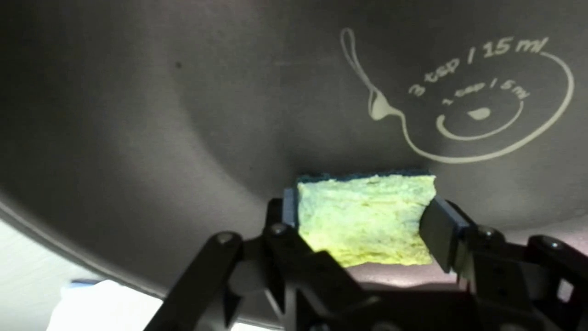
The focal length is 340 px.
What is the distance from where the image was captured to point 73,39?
0.354ft

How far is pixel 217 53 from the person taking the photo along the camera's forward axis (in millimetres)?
116

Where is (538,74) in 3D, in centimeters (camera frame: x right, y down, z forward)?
(8.4, -3.2, 11.6)

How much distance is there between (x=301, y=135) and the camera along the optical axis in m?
0.147

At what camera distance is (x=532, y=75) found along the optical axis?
4.57 inches

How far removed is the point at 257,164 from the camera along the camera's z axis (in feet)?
0.542

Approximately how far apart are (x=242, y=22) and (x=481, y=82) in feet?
0.280

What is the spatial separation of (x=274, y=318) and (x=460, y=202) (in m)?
0.119

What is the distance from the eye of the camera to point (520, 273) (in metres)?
0.093

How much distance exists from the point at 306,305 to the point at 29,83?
108mm

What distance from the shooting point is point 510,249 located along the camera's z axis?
116 mm

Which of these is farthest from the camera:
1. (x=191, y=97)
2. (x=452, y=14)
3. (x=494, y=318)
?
(x=191, y=97)

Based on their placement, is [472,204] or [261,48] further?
[472,204]

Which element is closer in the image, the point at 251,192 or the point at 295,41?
the point at 295,41

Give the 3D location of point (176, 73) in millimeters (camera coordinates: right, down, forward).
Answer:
(-43, -34, 124)

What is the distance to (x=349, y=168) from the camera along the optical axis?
163 mm

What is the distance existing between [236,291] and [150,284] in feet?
0.186

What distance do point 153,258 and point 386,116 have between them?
0.118 m

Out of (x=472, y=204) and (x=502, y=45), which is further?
(x=472, y=204)

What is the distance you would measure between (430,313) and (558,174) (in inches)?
4.68

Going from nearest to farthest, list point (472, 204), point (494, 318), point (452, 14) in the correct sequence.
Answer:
point (494, 318)
point (452, 14)
point (472, 204)

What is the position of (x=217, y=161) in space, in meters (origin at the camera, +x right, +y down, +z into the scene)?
(-0.037, -0.003, 0.163)

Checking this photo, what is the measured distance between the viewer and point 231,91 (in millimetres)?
129
